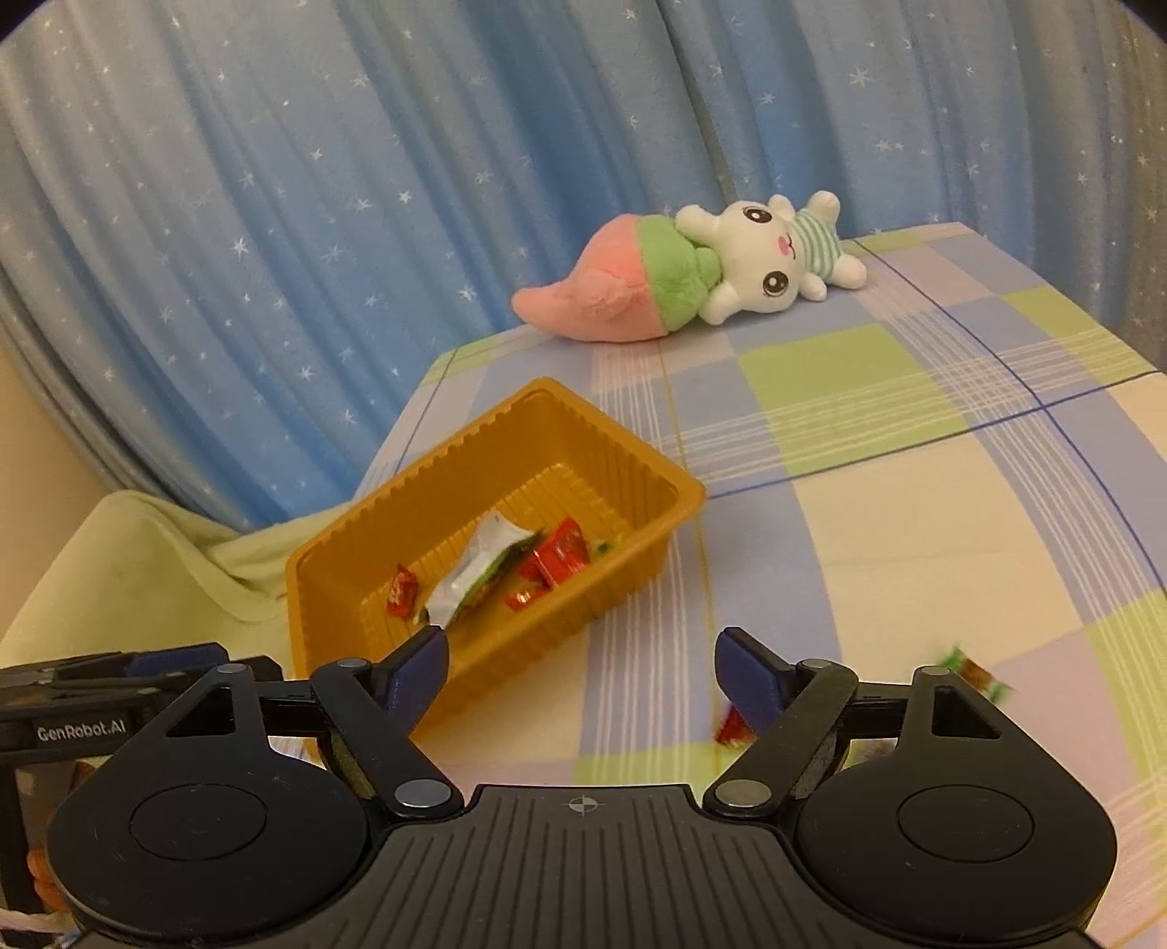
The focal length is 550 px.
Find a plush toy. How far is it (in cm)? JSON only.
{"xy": [642, 278], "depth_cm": 49.0}
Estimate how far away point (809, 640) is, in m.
0.28
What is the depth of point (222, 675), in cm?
7.6
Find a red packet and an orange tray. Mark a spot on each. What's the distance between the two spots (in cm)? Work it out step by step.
Red packet: at (402, 591), depth ≈ 40.3 cm
Orange tray: at (545, 459), depth ≈ 46.0 cm
Gap across the image ≈ 15.0 cm
Depth gap = 46.0 - 40.3 = 5.7 cm
Total distance = sqrt(gap across the image^2 + depth gap^2) = sqrt(15.0^2 + 5.7^2) = 16.0 cm
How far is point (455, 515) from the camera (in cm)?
44.7
